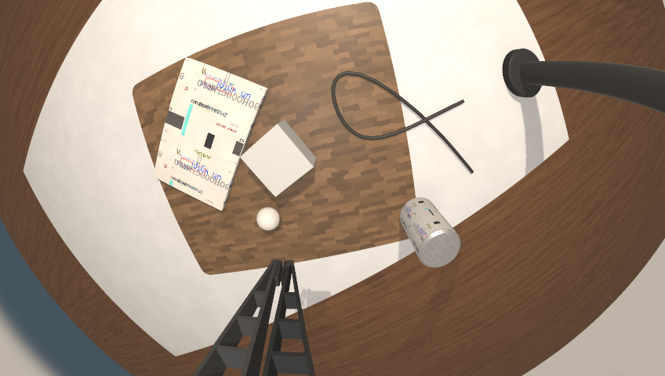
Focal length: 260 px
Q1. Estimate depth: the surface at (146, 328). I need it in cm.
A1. around 60.3 cm

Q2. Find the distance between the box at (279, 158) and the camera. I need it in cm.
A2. around 35.8 cm

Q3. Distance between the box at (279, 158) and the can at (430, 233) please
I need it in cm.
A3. around 23.1 cm

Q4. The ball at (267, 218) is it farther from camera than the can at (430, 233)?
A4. yes

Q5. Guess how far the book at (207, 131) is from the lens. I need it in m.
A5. around 0.385 m

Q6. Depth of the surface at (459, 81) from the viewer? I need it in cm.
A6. around 37.4 cm

